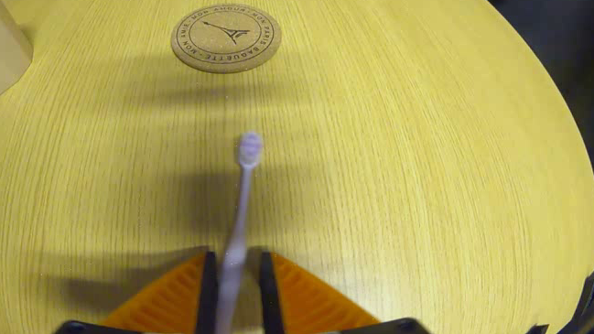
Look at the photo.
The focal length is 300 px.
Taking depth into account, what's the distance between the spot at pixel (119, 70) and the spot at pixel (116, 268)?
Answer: 16.7 centimetres
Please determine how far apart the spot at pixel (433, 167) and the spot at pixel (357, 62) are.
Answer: 11.3 centimetres
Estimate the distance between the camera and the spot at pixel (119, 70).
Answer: 18.6 centimetres
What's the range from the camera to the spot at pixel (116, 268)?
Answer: 13.7 centimetres
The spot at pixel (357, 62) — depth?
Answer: 23.0 centimetres
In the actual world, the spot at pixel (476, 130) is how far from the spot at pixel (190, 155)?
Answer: 23.4 centimetres
